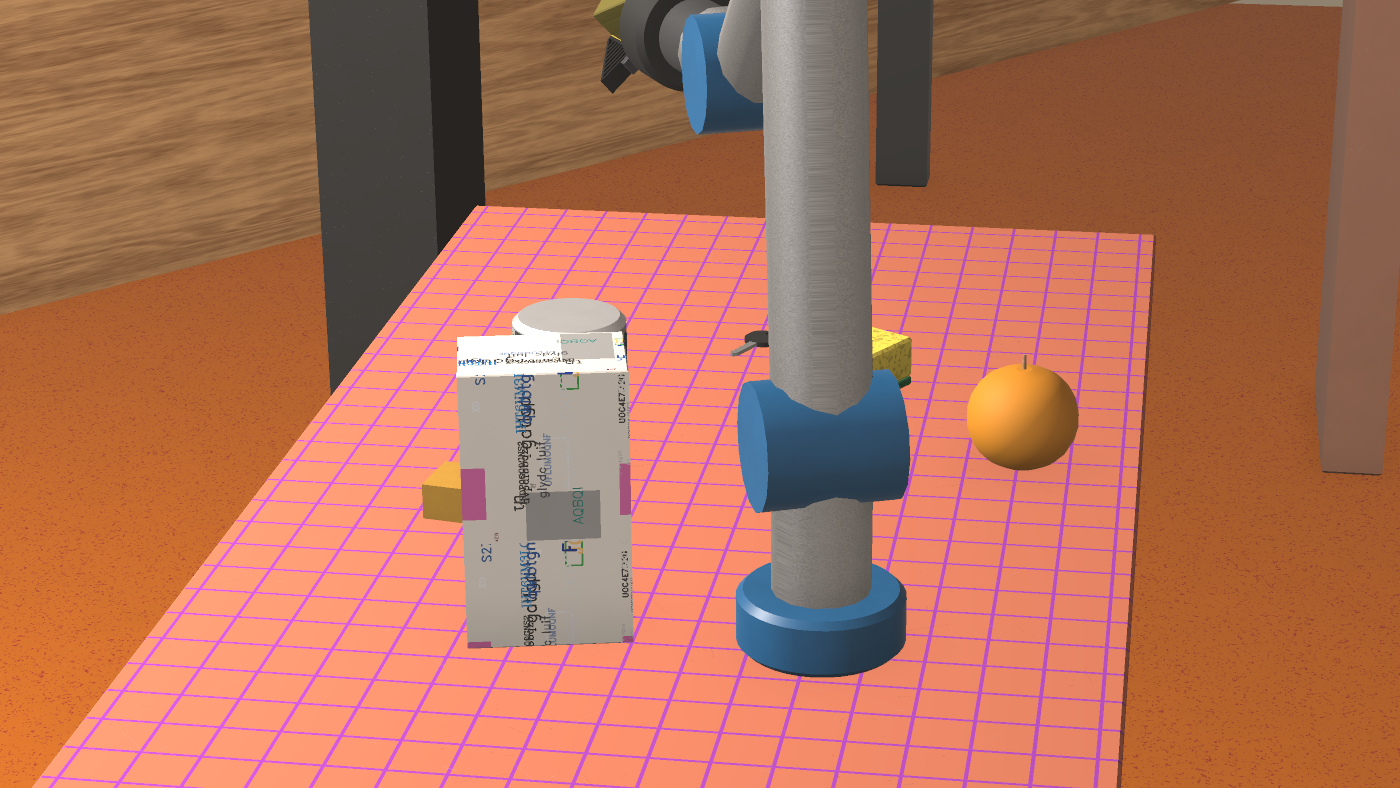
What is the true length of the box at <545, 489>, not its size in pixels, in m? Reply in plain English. Lengthwise, the box at <545, 489> comes in at around 0.18 metres.
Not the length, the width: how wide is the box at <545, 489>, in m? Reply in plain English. Edge to edge, the box at <545, 489> spans 0.10 metres.
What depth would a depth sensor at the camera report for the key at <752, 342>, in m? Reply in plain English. The camera's distance to the key at <752, 342> comes out to 2.17 metres.
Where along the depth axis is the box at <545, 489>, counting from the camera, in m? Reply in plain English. Looking through the camera, the box at <545, 489> is about 1.68 metres away.
